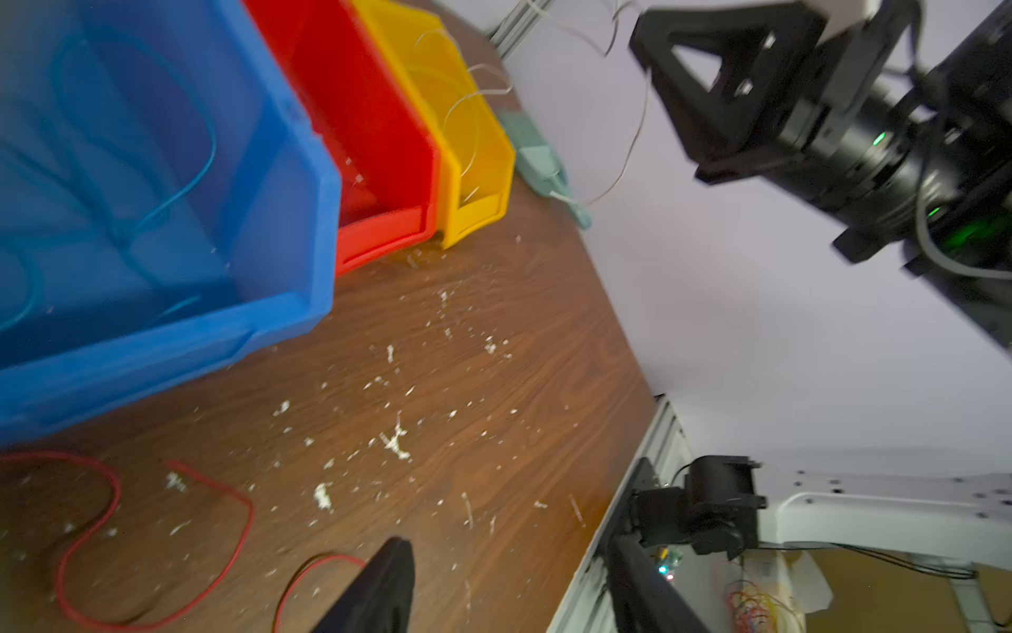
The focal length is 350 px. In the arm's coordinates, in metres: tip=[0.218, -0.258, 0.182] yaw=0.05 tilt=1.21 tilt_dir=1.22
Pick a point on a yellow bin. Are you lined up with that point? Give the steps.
Yellow bin: at (416, 47)
Going straight down, the gripper lands at: (292, 568)
Gap right in the image ≈ -0.034 m (measured in the arm's xy plane; from this camera angle, the point appears right of the landing spot)
Gap up in the image ≈ 0.420 m
Image right, in the arm's axes = (cos(yaw), sin(yaw)) = (cos(0.05), sin(0.05)) = (0.999, 0.050)
Image up, in the arm's axes = (-sin(yaw), cos(yaw)) = (-0.050, 0.999)
Move = gap right × image right + gap up × image up = -0.034 × (0.999, 0.050) + 0.420 × (-0.050, 0.999) = (-0.055, 0.418) m
New position = tip + move = (0.218, -0.258) + (-0.055, 0.418) = (0.163, 0.160) m
Length of the move = √((-0.055)² + 0.418²) = 0.422 m
Lined up (within 0.02 m)? 0.422 ≥ 0.02, so no
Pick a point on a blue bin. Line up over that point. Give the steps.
Blue bin: at (170, 179)
Going straight down, the gripper lands at: (292, 568)
Gap right in the image ≈ -0.125 m
Gap up in the image ≈ 0.178 m
Image right, in the arm's axes = (cos(yaw), sin(yaw)) = (cos(0.05), sin(0.05)) = (0.999, 0.050)
Image up, in the arm's axes = (-sin(yaw), cos(yaw)) = (-0.050, 0.999)
Move = gap right × image right + gap up × image up = -0.125 × (0.999, 0.050) + 0.178 × (-0.050, 0.999) = (-0.134, 0.172) m
New position = tip + move = (0.218, -0.258) + (-0.134, 0.172) = (0.084, -0.086) m
Length of the move = √((-0.134)² + 0.172²) = 0.218 m
Lined up before the move (within 0.02 m)? 0.218 ≥ 0.02, so no
